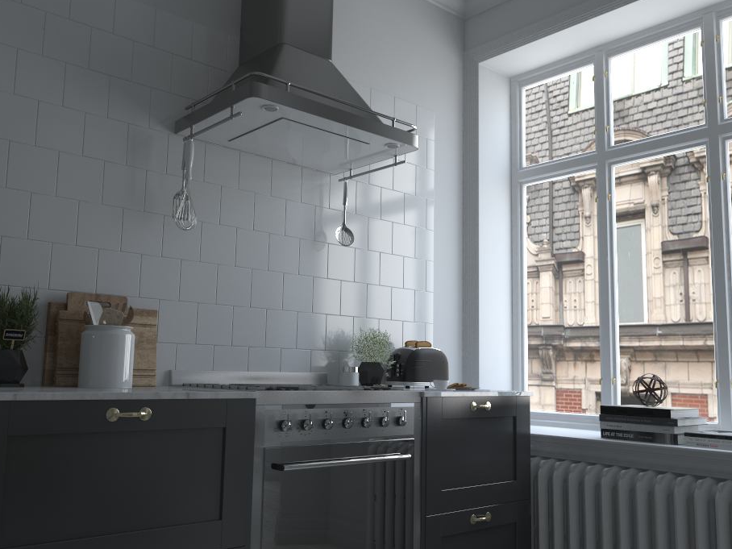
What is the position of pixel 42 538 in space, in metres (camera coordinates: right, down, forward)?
(-0.84, 0.68, 1.83)

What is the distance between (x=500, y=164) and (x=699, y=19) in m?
1.22

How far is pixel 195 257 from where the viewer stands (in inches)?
113

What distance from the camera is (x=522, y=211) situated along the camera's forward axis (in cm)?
417

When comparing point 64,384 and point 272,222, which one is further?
point 272,222

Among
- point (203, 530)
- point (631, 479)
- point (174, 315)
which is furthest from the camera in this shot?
point (631, 479)

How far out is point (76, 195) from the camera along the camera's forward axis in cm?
258

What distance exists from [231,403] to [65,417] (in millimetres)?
513

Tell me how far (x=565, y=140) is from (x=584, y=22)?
2.14ft

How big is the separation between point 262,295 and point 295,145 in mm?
655

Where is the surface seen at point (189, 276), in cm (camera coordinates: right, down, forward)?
(-71, 1, 285)

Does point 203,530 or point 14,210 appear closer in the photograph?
point 203,530

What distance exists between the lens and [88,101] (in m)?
2.63

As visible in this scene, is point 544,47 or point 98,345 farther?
point 544,47

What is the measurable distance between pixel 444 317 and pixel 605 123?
1.33 metres

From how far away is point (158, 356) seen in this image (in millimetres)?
2731

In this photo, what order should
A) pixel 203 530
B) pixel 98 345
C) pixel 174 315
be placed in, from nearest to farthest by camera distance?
pixel 203 530, pixel 98 345, pixel 174 315

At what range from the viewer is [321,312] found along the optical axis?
329cm

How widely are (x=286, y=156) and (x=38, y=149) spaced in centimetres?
103

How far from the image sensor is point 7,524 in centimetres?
177

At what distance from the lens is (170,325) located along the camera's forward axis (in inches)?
109

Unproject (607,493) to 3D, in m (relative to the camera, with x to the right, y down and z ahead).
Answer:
(1.00, 0.91, 2.99)

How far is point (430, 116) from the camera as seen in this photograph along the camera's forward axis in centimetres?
393
